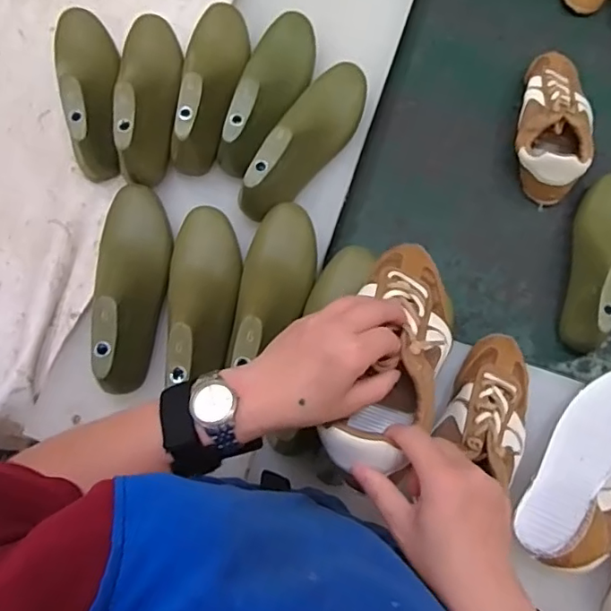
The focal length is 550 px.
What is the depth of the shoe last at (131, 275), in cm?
59.1
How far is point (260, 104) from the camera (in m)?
0.63
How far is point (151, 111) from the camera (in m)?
0.62
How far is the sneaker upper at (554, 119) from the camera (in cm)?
72.4
